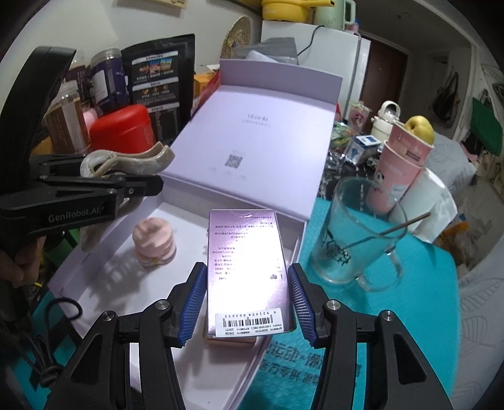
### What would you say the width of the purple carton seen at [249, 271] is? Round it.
2 in wide.

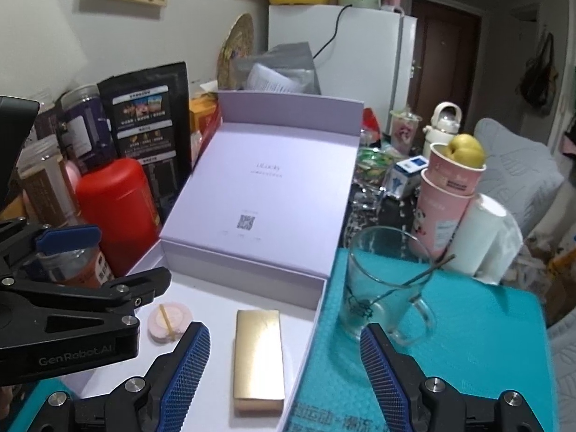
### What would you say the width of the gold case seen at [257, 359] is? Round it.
2 in wide.

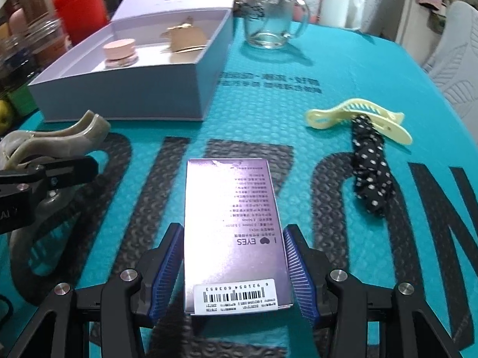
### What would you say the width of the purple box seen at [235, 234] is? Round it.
2 in wide.

